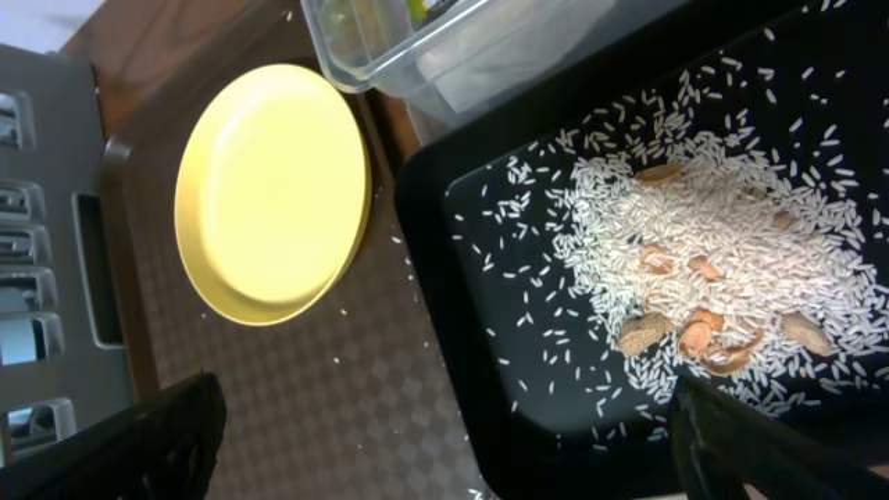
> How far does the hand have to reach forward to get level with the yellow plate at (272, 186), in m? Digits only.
0.25
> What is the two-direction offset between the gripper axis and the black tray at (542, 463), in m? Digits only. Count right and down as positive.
(0.05, 0.13)
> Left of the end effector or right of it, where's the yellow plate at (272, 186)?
left
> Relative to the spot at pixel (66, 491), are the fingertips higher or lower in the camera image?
higher
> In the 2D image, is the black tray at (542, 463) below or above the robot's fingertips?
below
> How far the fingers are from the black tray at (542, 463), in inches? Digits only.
7
